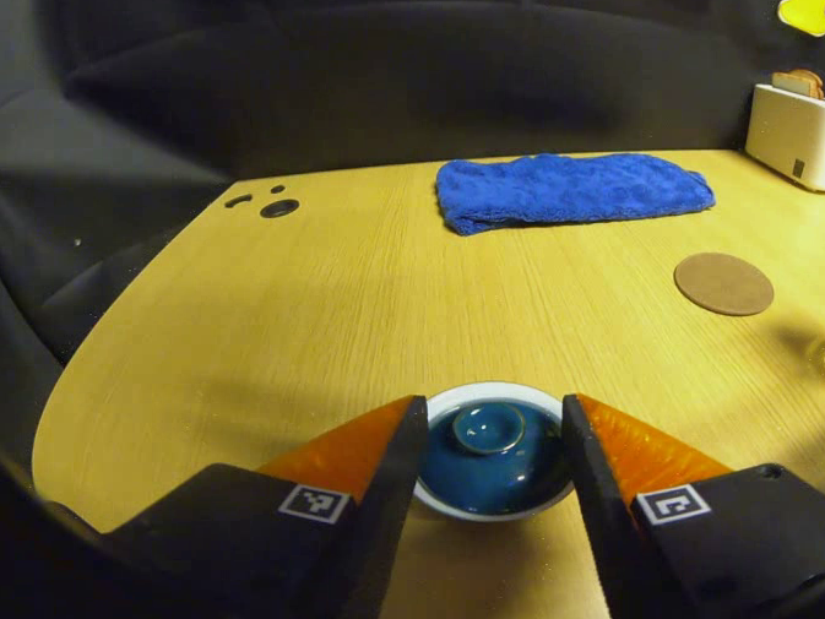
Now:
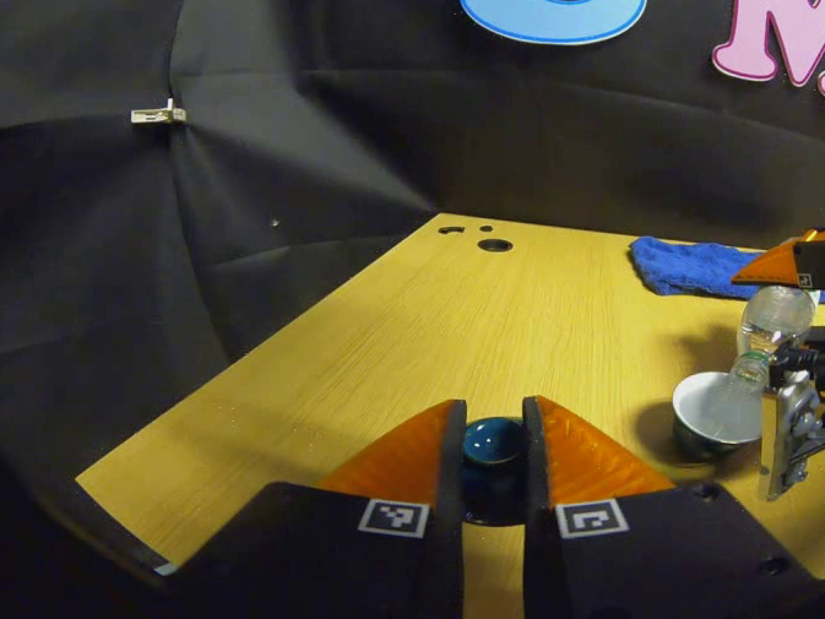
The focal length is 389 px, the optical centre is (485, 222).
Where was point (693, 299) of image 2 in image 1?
[507, 234]
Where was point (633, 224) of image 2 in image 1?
[450, 148]
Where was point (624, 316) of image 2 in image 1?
[412, 274]
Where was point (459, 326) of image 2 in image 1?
[215, 328]
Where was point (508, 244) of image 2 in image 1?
[294, 204]
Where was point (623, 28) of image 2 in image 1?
out of view
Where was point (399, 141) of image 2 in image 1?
[167, 120]
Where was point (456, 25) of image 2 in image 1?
out of view
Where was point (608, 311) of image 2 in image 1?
[394, 271]
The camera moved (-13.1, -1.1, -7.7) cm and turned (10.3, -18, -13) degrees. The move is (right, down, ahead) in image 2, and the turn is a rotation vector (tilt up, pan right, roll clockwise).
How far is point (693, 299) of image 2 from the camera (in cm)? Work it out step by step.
Same point in image 1: (507, 234)
Lens distortion: too large to triangulate
Depth ≈ 44.1 cm
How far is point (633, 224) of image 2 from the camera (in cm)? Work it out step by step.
Same point in image 1: (450, 148)
Lens distortion: too large to triangulate
Depth ≈ 65.2 cm
